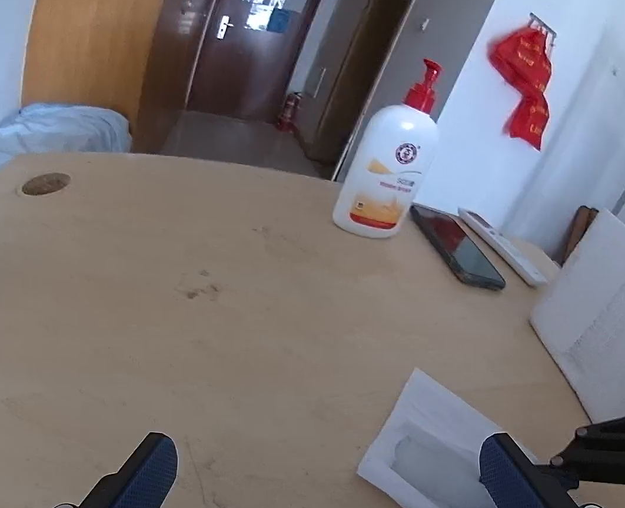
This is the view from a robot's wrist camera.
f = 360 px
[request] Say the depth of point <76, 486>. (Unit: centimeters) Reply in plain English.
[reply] Maybe 11.0 centimeters.
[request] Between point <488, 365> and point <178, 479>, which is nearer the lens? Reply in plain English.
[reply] Should be point <178, 479>.
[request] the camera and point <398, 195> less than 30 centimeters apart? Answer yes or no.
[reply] No
